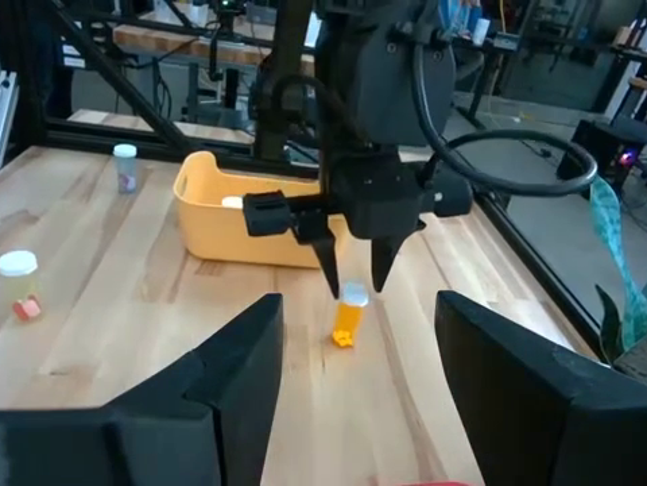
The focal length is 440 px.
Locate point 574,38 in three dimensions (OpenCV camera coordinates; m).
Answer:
(2.457, -1.997, 4.229)

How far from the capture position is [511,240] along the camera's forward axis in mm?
646

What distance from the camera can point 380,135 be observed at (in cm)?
24.6

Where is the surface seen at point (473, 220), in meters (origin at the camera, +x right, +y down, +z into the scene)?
(0.238, -0.035, 0.695)

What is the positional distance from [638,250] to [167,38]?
2.782 metres

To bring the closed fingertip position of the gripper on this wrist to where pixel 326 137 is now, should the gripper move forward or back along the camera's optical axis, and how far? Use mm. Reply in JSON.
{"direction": "forward", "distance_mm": 210}

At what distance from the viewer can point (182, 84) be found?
2.527 meters

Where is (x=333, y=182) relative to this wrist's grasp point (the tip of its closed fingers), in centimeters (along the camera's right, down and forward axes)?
(-0.5, -6.1, 20.7)

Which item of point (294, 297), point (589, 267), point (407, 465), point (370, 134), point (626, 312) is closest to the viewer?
point (370, 134)

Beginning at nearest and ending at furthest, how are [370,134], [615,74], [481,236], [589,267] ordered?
[370,134], [481,236], [589,267], [615,74]

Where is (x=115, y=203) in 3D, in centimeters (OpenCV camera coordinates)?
(-26.6, -5.1, 56.4)

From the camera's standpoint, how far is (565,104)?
4.605 meters

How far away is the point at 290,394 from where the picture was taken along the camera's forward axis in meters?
0.362

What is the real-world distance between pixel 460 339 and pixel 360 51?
7.20 inches

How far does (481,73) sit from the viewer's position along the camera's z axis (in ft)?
14.614

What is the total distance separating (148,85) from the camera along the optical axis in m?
1.599

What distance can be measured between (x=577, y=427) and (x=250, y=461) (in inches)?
2.00

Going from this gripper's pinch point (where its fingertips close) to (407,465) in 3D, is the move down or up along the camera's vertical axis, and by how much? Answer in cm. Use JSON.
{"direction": "down", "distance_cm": 14.7}

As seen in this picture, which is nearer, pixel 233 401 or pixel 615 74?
pixel 233 401

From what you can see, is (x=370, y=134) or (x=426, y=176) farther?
(x=426, y=176)

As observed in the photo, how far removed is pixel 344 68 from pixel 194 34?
151.8 cm

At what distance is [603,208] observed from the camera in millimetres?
272

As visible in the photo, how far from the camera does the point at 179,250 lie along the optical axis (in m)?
0.502

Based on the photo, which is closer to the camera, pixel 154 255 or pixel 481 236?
pixel 154 255

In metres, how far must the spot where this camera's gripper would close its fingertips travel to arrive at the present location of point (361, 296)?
0.287

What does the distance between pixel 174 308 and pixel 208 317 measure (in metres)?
0.034

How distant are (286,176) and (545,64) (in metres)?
4.681
